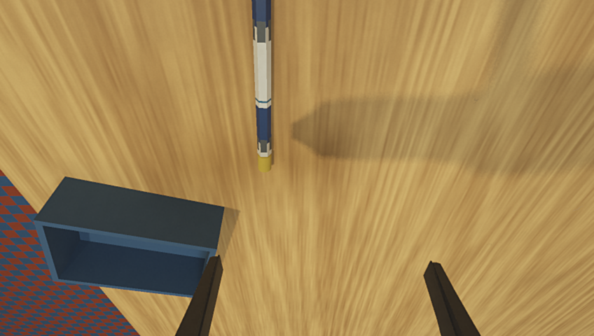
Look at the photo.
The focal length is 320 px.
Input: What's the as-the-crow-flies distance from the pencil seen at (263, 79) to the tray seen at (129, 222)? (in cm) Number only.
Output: 13.1
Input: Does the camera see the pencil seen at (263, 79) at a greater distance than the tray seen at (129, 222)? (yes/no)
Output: no
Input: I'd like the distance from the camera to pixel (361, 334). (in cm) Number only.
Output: 42.5
